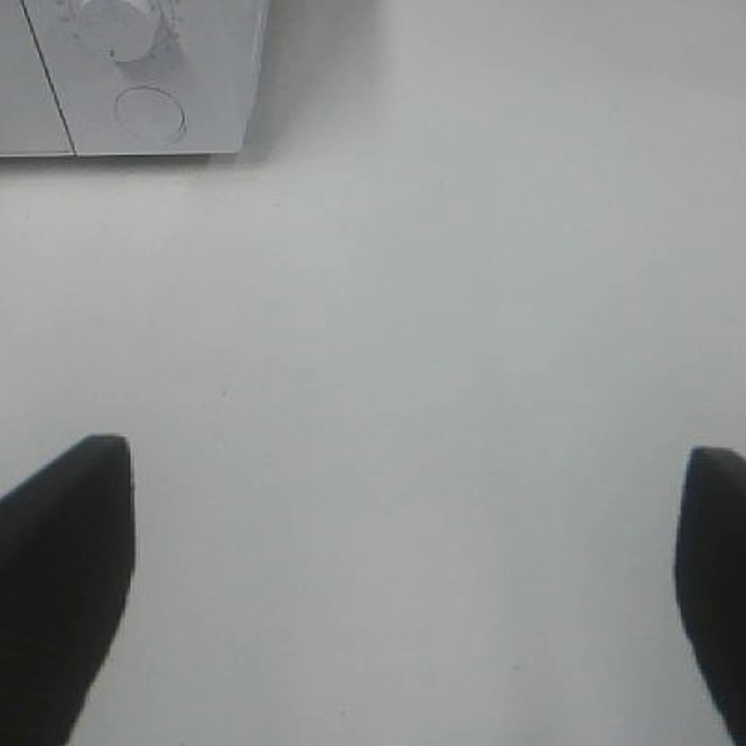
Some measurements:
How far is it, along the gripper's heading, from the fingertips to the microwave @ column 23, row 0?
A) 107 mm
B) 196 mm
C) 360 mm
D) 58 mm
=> C)
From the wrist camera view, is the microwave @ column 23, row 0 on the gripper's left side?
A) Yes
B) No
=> A)
